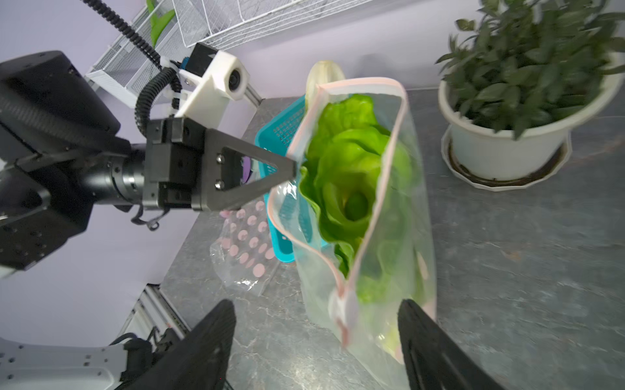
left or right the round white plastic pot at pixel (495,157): right
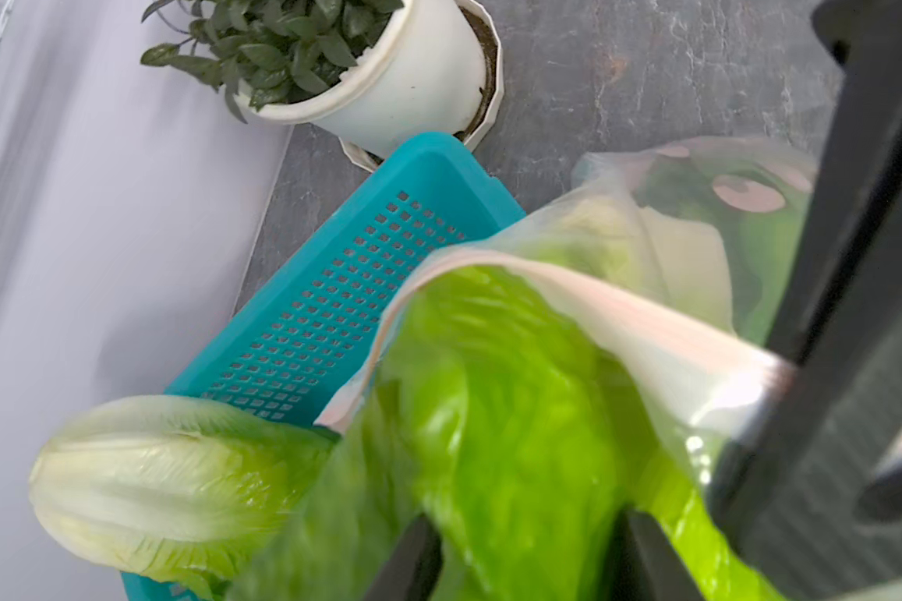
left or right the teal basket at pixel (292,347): left
